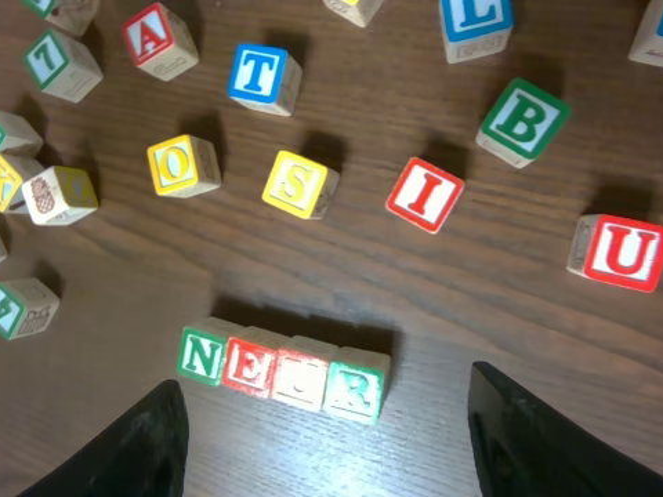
Prompt: distance from fingertips to the block at column 426, row 192? (Unit: m) Answer in a sentence.
Response: The gap between the jaw tips and the block at column 426, row 192 is about 0.154 meters.

Prompt: distance from fingertips to the yellow cube at column 300, row 187? (Unit: m) Answer in a sentence.
Response: The gap between the jaw tips and the yellow cube at column 300, row 187 is about 0.162 meters.

Prompt: distance from fingertips to the red-edged cube at column 619, row 246? (Unit: m) Answer in a sentence.
Response: The gap between the jaw tips and the red-edged cube at column 619, row 246 is about 0.178 meters.

